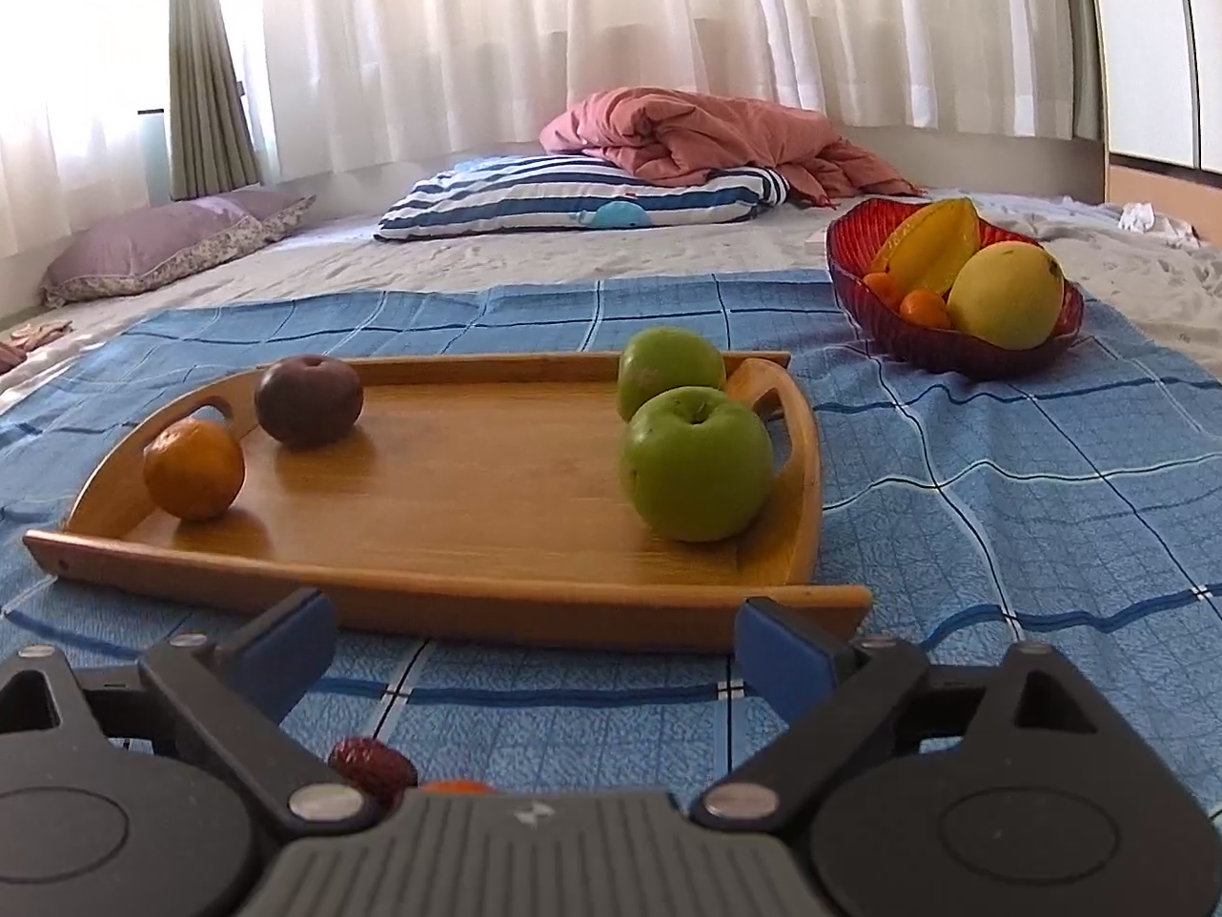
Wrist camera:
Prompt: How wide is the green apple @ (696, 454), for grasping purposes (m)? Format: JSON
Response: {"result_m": 0.060}

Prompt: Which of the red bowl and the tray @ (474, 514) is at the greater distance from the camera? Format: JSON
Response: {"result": "red bowl"}

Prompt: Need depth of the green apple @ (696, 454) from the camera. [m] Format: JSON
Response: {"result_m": 0.259}

